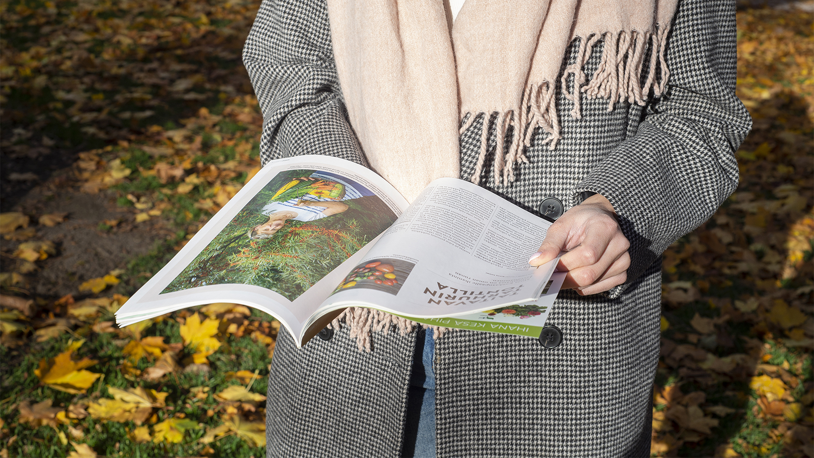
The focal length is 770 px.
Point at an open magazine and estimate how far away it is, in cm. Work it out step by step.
Pixel: (360, 253)
Opposite edges: (119, 309), (555, 260)
Size in the image = √((555 − 119)² + (309 − 260)²) = 439 px
True size ≈ 38.0 cm
Distance = focal length × true size / size in the image = 770 × 38.0 / 439 = 66.7 cm
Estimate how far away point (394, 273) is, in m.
0.622
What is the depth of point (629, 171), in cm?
73.6
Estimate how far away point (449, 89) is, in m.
0.774
